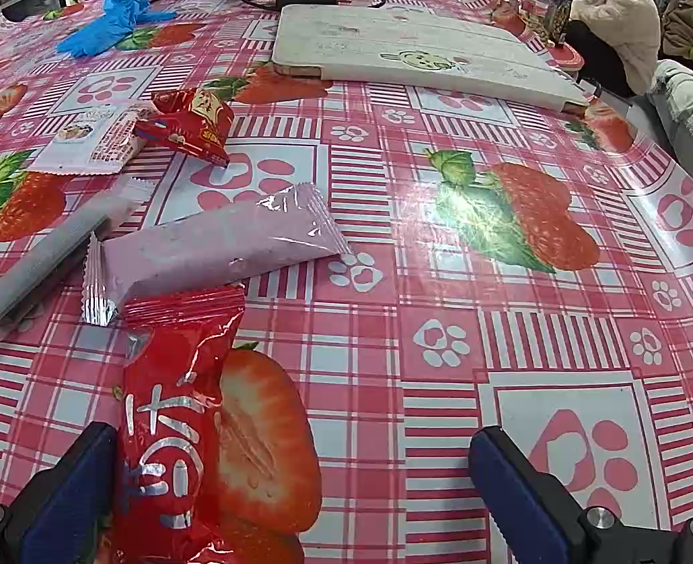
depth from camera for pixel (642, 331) 14.6 cm
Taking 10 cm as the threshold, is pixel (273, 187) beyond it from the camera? yes
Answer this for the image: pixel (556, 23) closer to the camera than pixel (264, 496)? no
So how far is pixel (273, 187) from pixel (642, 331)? 17.4 cm
